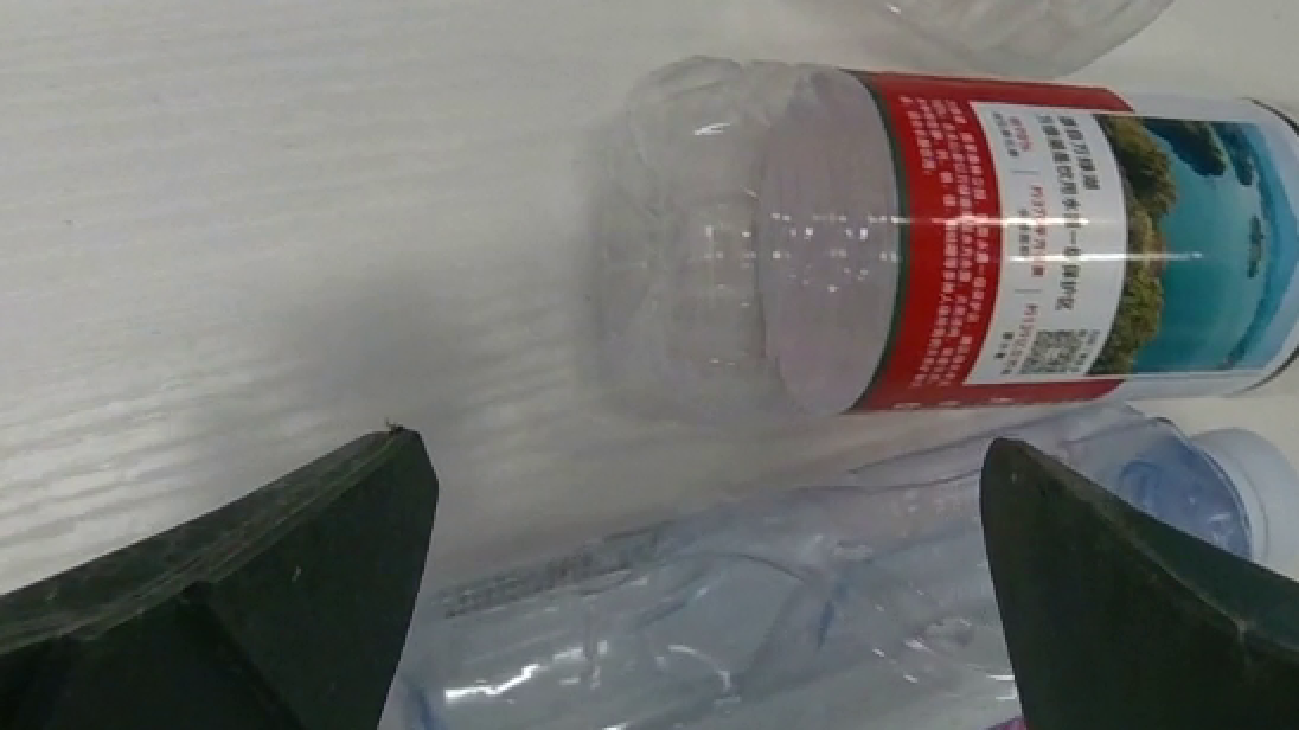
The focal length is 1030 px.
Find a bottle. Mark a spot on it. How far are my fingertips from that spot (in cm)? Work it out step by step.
Where the fingertips would meet: pixel (701, 453), depth ≈ 14.9 cm
Bottle: pixel (899, 242), depth ≈ 16.3 cm
Ahead = object depth − fingertip depth = 16.3 − 14.9 = 1.4 cm
Right of the fingertips ≈ 3.1 cm
Down from the fingertips ≈ -3.2 cm
Total distance = √(ahead² + right² + down²) = √(1.4² + 3.1² + (-3.2)²) = 4.7 cm
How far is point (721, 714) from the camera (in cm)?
16.8
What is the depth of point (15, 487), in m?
0.178
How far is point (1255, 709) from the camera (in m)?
0.070
